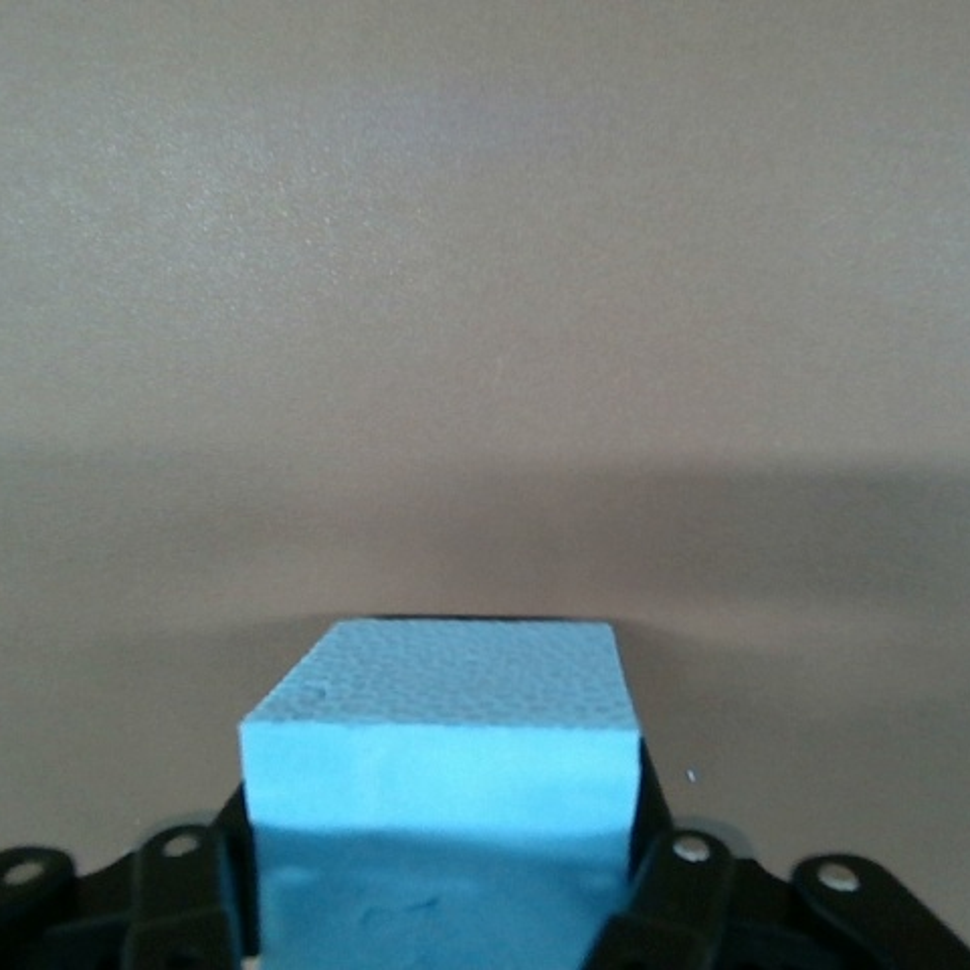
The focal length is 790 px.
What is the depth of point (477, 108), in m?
0.165
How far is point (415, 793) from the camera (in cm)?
11.8
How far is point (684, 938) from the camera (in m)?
0.089
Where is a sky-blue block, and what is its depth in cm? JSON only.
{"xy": [441, 768], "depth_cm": 11.7}
